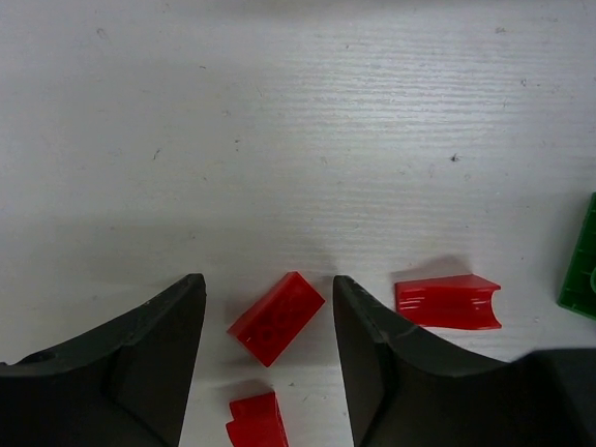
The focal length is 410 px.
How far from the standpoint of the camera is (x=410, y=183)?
6.05 inches

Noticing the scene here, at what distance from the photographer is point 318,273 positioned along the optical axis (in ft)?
0.506

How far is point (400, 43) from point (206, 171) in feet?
0.276

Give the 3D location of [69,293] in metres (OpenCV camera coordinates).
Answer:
(-0.085, 0.026, 0.148)

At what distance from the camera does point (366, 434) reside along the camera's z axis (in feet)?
0.304

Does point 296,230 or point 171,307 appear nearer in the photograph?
point 171,307

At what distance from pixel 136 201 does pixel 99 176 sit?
0.015m

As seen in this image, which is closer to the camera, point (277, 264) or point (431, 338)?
point (431, 338)

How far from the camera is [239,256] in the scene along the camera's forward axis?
0.497ft

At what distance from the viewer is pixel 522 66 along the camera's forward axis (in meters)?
0.153

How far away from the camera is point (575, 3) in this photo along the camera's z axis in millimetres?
152

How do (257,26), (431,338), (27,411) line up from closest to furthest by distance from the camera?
(27,411), (431,338), (257,26)

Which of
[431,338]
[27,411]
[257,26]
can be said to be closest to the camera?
[27,411]

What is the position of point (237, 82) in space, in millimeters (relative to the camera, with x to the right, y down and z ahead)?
(-22, -50, 146)

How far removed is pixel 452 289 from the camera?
14.8 cm

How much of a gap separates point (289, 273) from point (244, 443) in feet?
0.209

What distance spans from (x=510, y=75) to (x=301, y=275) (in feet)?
0.354

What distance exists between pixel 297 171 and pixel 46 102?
0.092m

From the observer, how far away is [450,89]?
0.497 ft

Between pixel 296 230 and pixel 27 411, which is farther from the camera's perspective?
pixel 296 230

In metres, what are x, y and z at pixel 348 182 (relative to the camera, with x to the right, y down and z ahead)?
(0.019, -0.015, 0.152)

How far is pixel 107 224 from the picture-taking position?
14.7 centimetres

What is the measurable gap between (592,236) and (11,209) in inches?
8.58
